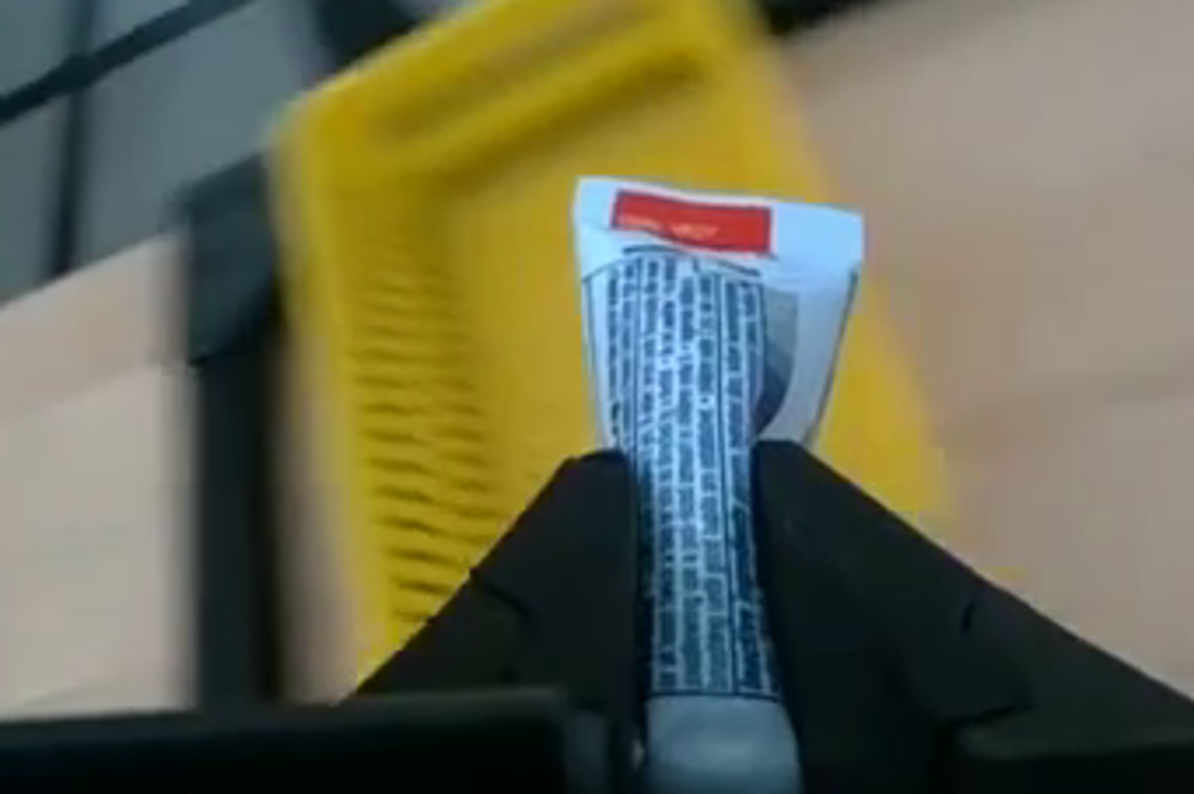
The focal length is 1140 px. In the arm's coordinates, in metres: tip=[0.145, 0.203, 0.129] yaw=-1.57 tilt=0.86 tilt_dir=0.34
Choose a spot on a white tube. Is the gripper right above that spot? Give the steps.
White tube: pixel (705, 393)
Spot straight below the gripper: (695, 484)
Error right in the image ≈ 0.005 m
Error up in the image ≈ 0.004 m
Image right, in the arm's axes = (cos(yaw), sin(yaw)) = (cos(-1.57), sin(-1.57)) = (0.001, -1.000)
Image up, in the arm's axes = (-sin(yaw), cos(yaw)) = (1.000, 0.001)
Move = error right × image right + error up × image up = 0.005 × (0.001, -1.000) + 0.004 × (1.000, 0.001) = (0.004, -0.005) m
New position = tip + move = (0.145, 0.203) + (0.004, -0.005) = (0.149, 0.198) m
Length of the move = √(0.004² + (-0.005)²) = 0.006 m
Lined up (within 0.02 m)? 0.006 < 0.02, so yes
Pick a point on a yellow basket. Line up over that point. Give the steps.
Yellow basket: pixel (481, 309)
Spot straight below the gripper: (695, 484)
Error right in the image ≈ -0.093 m
Error up in the image ≈ 0.090 m
Image right, in the arm's axes = (cos(yaw), sin(yaw)) = (cos(-1.57), sin(-1.57)) = (0.001, -1.000)
Image up, in the arm's axes = (-sin(yaw), cos(yaw)) = (1.000, 0.001)
Move = error right × image right + error up × image up = -0.093 × (0.001, -1.000) + 0.090 × (1.000, 0.001) = (0.090, 0.093) m
New position = tip + move = (0.145, 0.203) + (0.090, 0.093) = (0.235, 0.296) m
Length of the move = √(0.090² + 0.093²) = 0.129 m
Lined up to begin with (within 0.02 m)? 0.129 ≥ 0.02, so no
